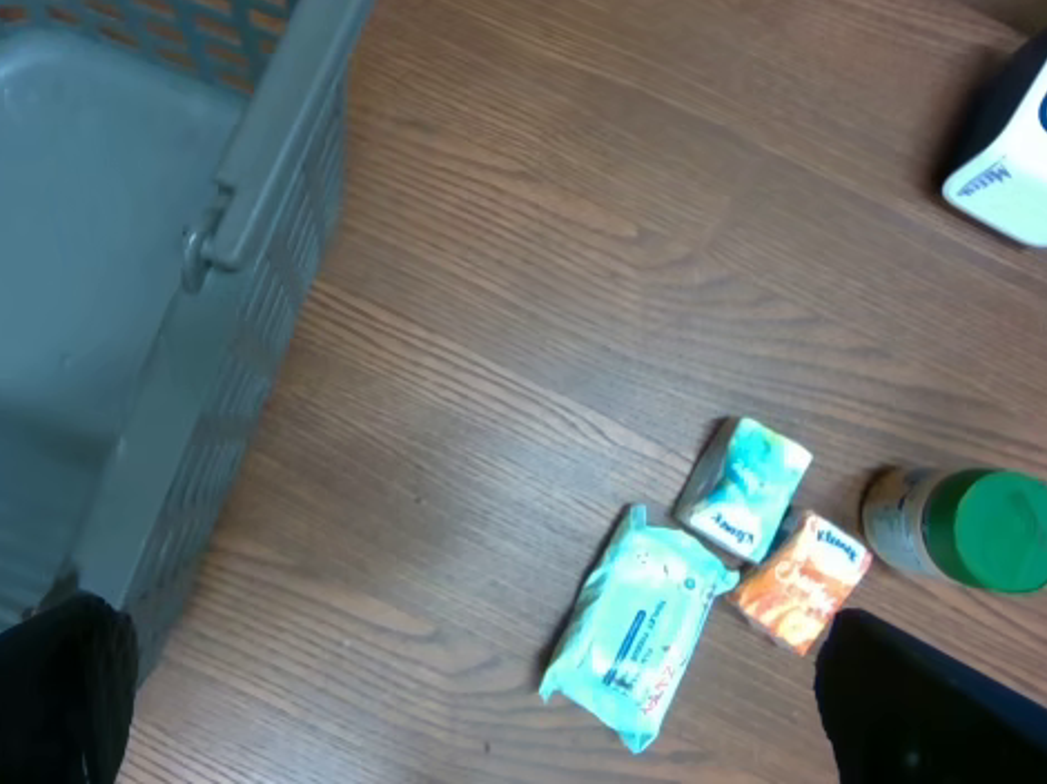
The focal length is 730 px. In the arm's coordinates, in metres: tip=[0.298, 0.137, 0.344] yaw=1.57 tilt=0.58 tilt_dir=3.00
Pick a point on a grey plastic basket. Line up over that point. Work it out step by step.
Grey plastic basket: pixel (50, 148)
Going straight down, the gripper lands at: (418, 508)
Gap right in the image ≈ -0.221 m
Gap up in the image ≈ 0.209 m
Image right, in the arm's axes = (cos(yaw), sin(yaw)) = (cos(1.57), sin(1.57)) = (0.001, 1.000)
Image up, in the arm's axes = (-sin(yaw), cos(yaw)) = (-1.000, 0.001)
Move = gap right × image right + gap up × image up = -0.221 × (0.001, 1.000) + 0.209 × (-1.000, 0.001) = (-0.209, -0.221) m
Goal = tip + move = (0.298, 0.137) + (-0.209, -0.221) = (0.089, -0.084) m
Length of the move = √((-0.209)² + (-0.221)²) = 0.304 m
Lined up to begin with (within 0.02 m)? 0.304 ≥ 0.02, so no
